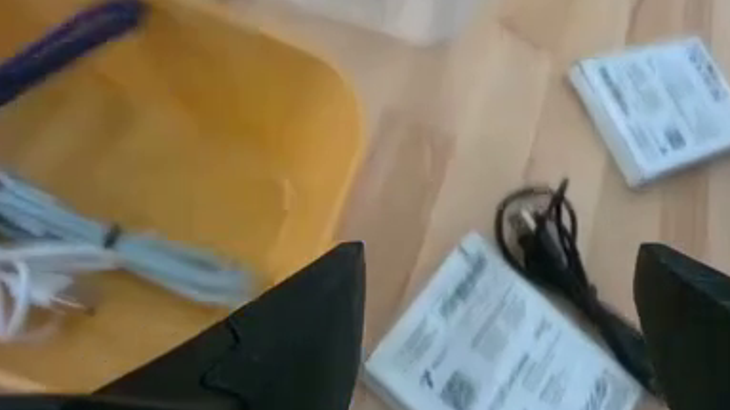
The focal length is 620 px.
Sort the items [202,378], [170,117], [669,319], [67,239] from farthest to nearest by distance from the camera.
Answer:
1. [170,117]
2. [67,239]
3. [669,319]
4. [202,378]

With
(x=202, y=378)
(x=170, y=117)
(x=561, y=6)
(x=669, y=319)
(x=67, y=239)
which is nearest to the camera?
(x=202, y=378)

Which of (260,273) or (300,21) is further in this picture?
(300,21)

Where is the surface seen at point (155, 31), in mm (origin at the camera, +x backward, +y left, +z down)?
(-249, 81, -68)

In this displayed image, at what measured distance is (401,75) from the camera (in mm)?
339

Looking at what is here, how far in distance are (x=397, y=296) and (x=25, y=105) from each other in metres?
0.179

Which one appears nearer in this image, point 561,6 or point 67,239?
point 67,239

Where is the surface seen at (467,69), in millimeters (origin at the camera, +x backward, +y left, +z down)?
(-354, -61, -79)

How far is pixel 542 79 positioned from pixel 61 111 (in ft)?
0.842

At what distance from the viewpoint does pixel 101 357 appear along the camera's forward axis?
24.7 centimetres

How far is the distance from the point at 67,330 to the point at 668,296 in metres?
0.224

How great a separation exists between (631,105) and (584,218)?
0.282 feet

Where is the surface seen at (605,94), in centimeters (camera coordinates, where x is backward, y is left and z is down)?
(-36.2, -14.8, -6.8)

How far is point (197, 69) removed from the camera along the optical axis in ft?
0.859

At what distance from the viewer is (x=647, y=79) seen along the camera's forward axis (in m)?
0.378

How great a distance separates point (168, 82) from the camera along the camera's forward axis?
27.5 centimetres

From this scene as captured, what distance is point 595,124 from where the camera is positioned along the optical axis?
365 millimetres

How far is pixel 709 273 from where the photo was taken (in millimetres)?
86

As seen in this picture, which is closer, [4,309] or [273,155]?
[4,309]

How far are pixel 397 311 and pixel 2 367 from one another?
0.151m

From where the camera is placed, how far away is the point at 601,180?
35.1 centimetres

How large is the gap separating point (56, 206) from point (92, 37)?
0.210ft

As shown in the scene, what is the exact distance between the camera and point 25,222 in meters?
0.234
